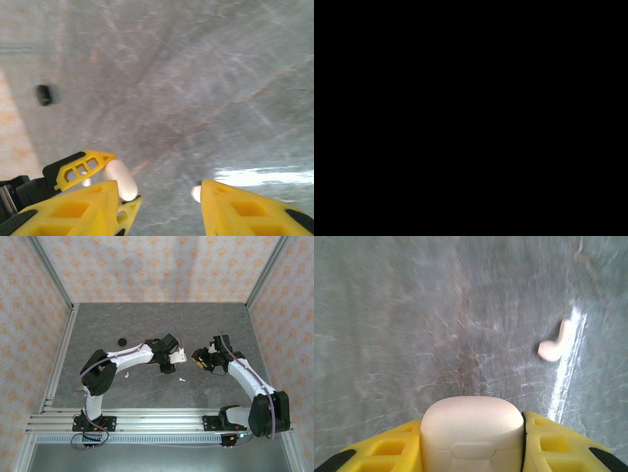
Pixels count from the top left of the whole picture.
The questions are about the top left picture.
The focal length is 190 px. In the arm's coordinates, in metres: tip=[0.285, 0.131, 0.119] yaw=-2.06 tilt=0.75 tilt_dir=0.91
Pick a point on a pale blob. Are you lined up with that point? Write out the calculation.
Pale blob: at (196, 193)
Going straight down, the gripper lands at: (240, 128)
Error right in the image ≈ -0.031 m
Error up in the image ≈ -0.081 m
Image right, in the arm's axes = (cos(yaw), sin(yaw)) = (cos(-2.06), sin(-2.06)) = (-0.470, -0.883)
Image up, in the arm's axes = (-sin(yaw), cos(yaw)) = (0.883, -0.470)
Move = error right * image right + error up * image up = -0.031 * (-0.470, -0.883) + (-0.081) * (0.883, -0.470) = (-0.057, 0.065) m
New position = tip + move = (0.285, 0.131) + (-0.057, 0.065) = (0.228, 0.196) m
Distance to move = sqrt((-0.057)^2 + 0.065^2) = 0.086 m
Lined up (within 0.02 m)? 0.086 >= 0.02, so no
